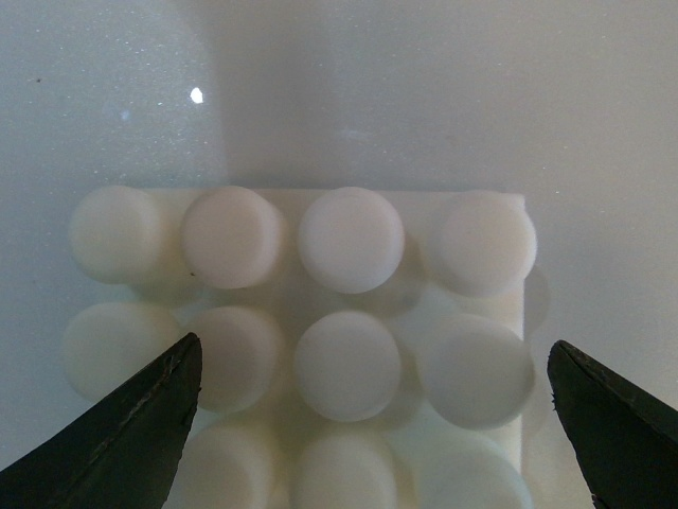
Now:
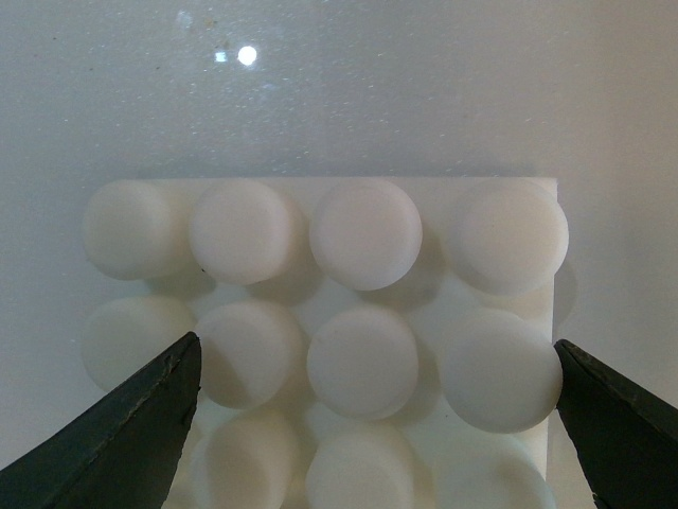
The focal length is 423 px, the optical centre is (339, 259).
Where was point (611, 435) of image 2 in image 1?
on the gripper
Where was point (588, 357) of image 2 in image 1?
on the gripper
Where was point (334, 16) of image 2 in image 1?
[17, 120]
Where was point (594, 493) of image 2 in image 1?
on the gripper
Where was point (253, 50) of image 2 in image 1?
out of view
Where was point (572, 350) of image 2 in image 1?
on the gripper
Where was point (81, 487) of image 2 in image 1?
on the gripper
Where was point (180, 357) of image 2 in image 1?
on the gripper
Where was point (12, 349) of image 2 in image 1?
out of view
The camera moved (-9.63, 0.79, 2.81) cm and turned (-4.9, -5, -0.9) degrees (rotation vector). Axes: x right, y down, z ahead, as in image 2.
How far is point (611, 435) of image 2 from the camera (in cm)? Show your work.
In image 1: it moves with the camera, so can't triangulate
Depth by eye ≈ 8.0 cm
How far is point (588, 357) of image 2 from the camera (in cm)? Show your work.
In image 1: it moves with the camera, so can't triangulate
Depth by eye ≈ 9.1 cm
